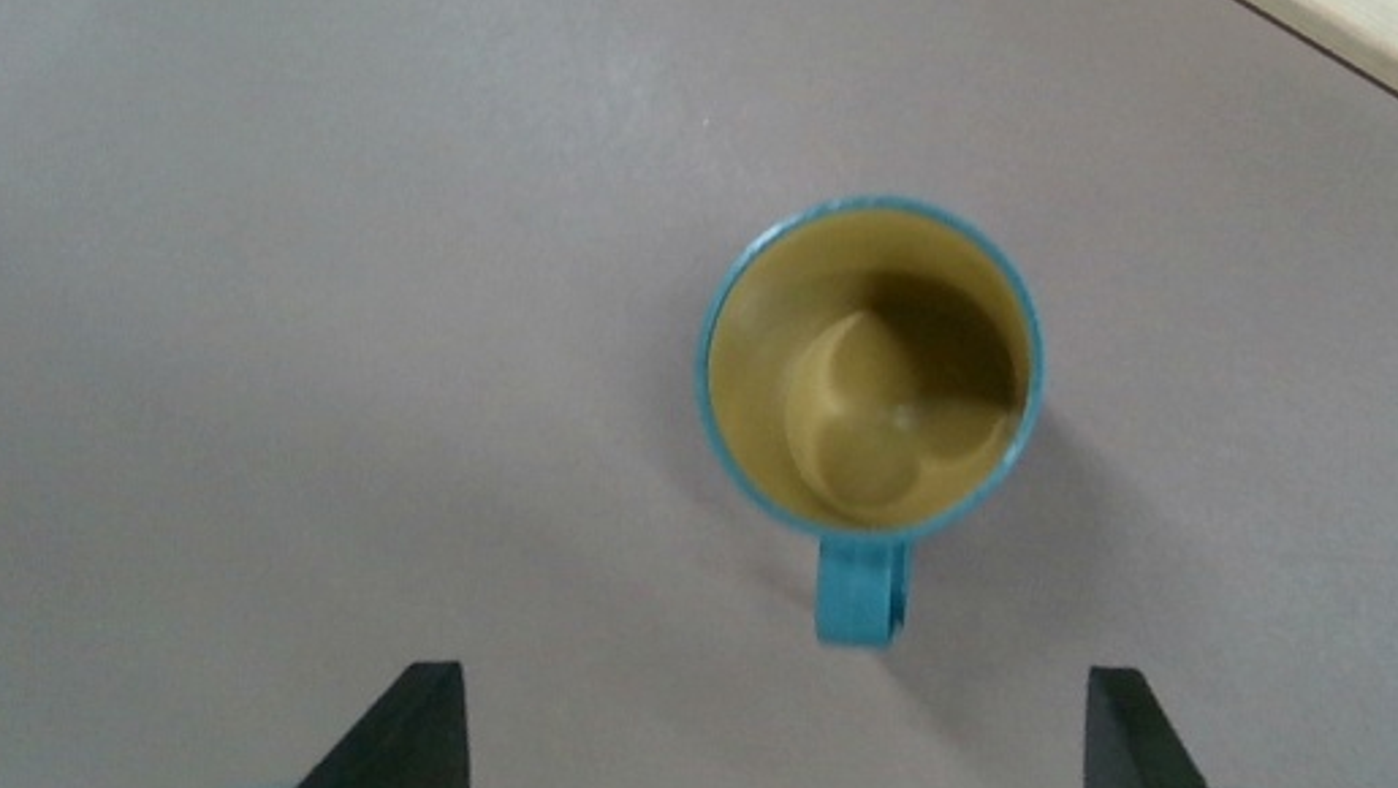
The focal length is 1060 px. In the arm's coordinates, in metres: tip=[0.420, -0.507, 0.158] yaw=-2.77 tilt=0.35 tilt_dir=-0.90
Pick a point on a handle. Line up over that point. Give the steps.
Handle: pixel (867, 569)
Going straight down, the gripper lands at: (870, 661)
Gap right in the image ~ 0.007 m
Gap up in the image ~ 0.026 m
Image right, in the arm's axes = (cos(yaw), sin(yaw)) = (cos(-2.77), sin(-2.77)) = (-0.932, -0.363)
Image up, in the arm's axes = (-sin(yaw), cos(yaw)) = (0.363, -0.932)
Move = gap right * image right + gap up * image up = 0.007 * (-0.932, -0.363) + 0.026 * (0.363, -0.932) = (0.003, -0.027) m
Goal = tip + move = (0.420, -0.507) + (0.003, -0.027) = (0.423, -0.534) m
Length of the move = sqrt(0.003**2 + (-0.027)**2) = 0.027 m
Already lined up (within 0.02 m)? 0.027 >= 0.02, so no
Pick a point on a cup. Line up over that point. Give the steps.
Cup: pixel (872, 351)
Going straight down, the gripper lands at: (870, 661)
Gap right in the image ~ 0.002 m
Gap up in the image ~ 0.097 m
Image right, in the arm's axes = (cos(yaw), sin(yaw)) = (cos(-2.77), sin(-2.77)) = (-0.932, -0.363)
Image up, in the arm's axes = (-sin(yaw), cos(yaw)) = (0.363, -0.932)
Move = gap right * image right + gap up * image up = 0.002 * (-0.932, -0.363) + 0.097 * (0.363, -0.932) = (0.033, -0.091) m
Goal = tip + move = (0.420, -0.507) + (0.033, -0.091) = (0.453, -0.598) m
Length of the move = sqrt(0.033**2 + (-0.091)**2) = 0.097 m
Already lined up (within 0.02 m)? 0.097 >= 0.02, so no
